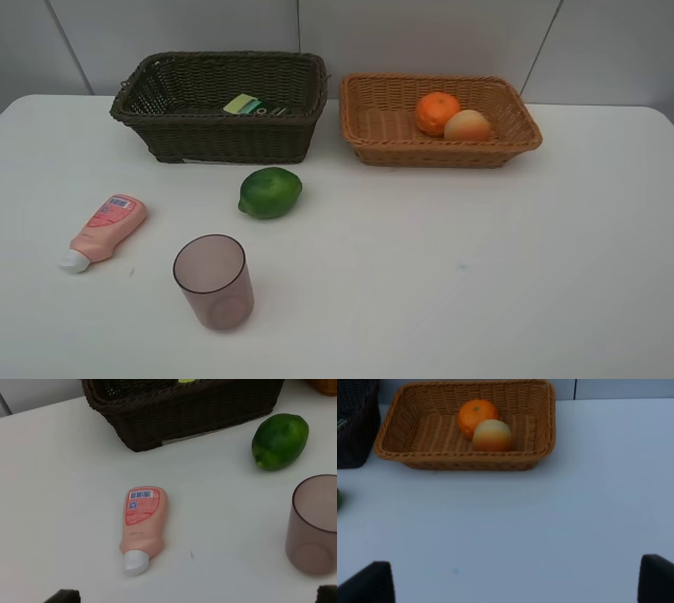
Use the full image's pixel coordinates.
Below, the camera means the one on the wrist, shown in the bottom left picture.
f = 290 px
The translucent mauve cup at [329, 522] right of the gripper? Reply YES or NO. YES
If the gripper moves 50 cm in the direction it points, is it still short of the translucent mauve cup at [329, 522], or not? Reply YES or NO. NO
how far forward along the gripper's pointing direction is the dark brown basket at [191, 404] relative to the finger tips 39.1 cm
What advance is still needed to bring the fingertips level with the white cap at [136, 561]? 22.4 cm
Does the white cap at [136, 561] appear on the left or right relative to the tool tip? left
